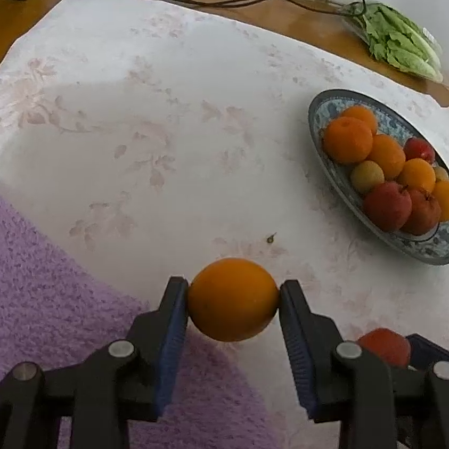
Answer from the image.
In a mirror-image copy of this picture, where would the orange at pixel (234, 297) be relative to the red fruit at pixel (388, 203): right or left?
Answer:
right
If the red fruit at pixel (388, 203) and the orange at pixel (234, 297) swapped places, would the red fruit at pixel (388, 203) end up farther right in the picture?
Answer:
no
